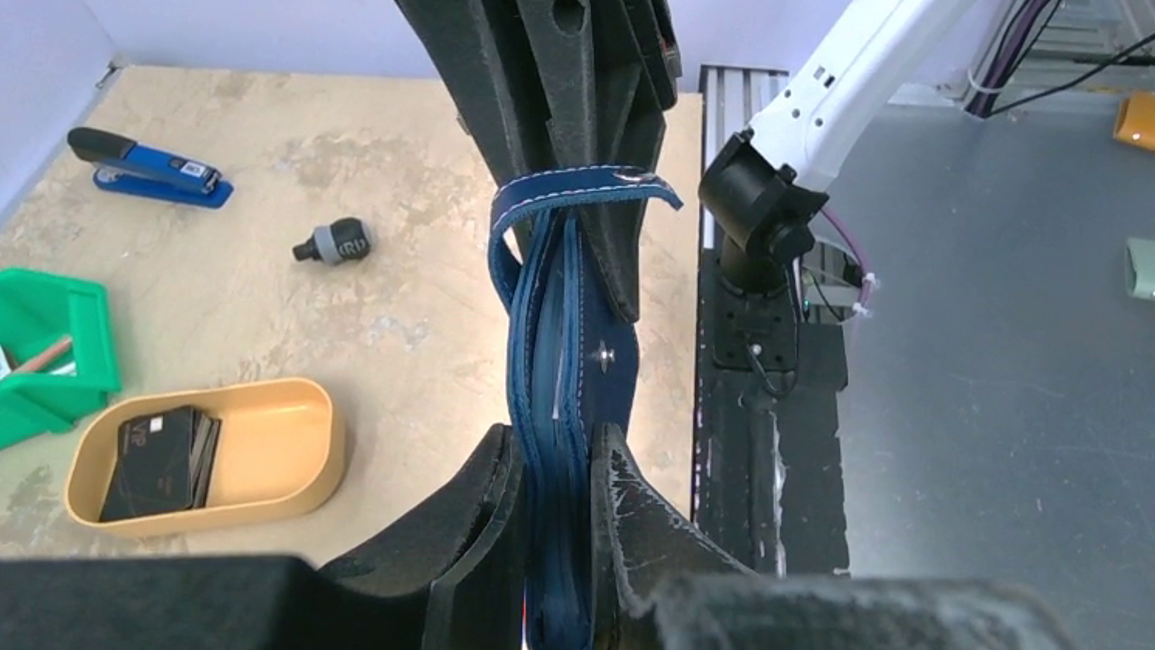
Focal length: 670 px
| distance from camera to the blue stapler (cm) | 66 |
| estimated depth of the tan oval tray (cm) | 52 |
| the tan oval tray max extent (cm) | 20 |
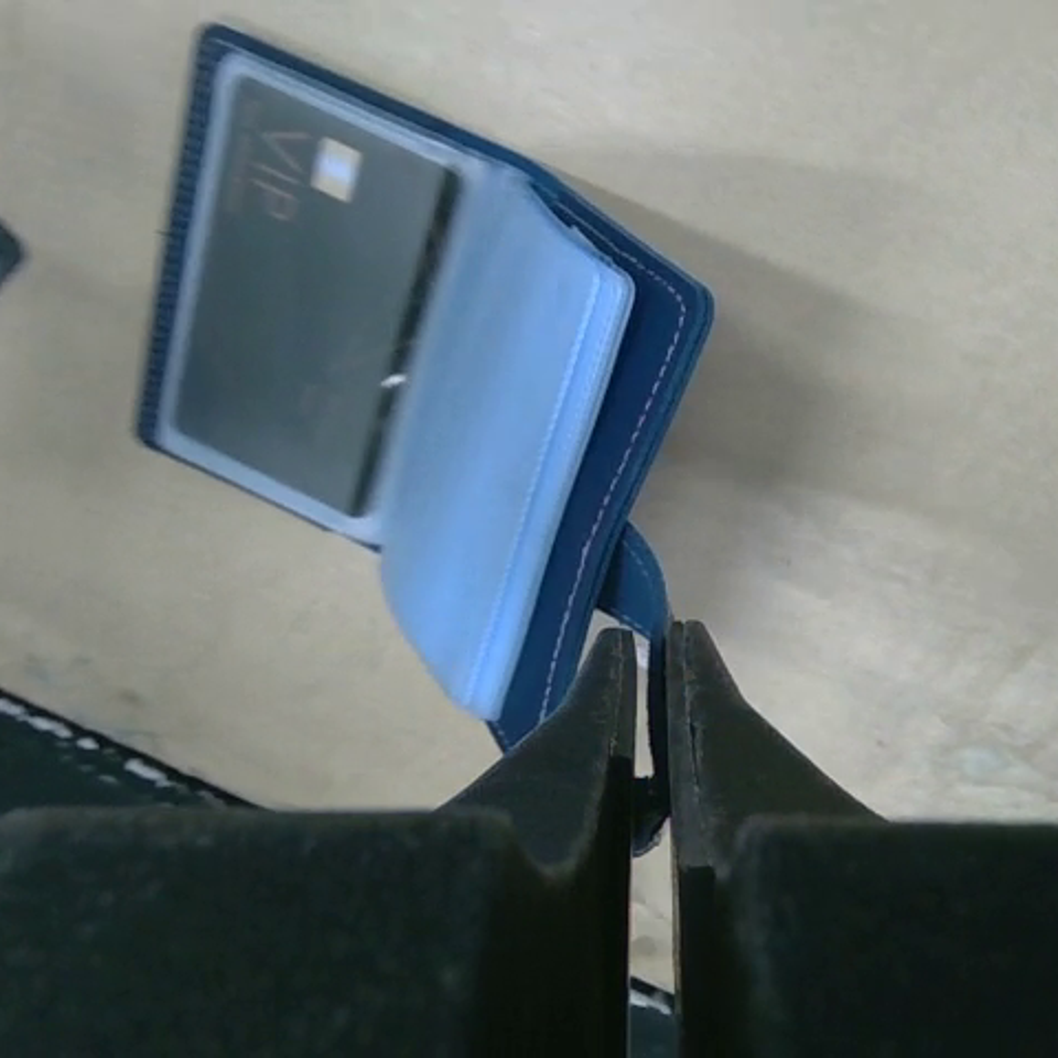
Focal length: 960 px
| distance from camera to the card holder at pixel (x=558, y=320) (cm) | 16 |
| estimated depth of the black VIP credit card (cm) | 22 |
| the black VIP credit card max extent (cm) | 9 |
